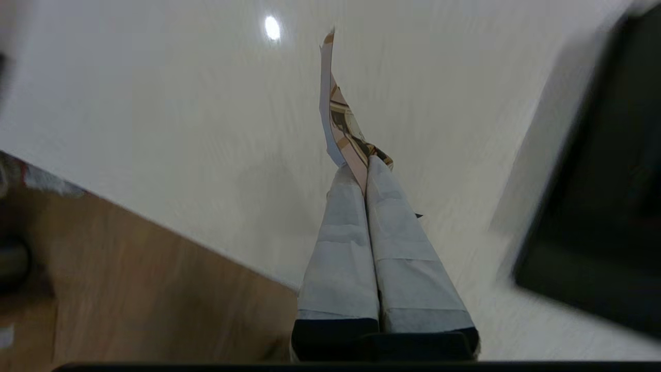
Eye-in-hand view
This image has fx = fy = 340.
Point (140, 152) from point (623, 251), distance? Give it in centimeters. 48
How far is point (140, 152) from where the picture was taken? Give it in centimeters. 38
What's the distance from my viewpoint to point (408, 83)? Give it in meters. 0.32
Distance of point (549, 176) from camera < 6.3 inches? No
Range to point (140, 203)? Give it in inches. 15
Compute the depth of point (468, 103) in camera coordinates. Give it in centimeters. 31
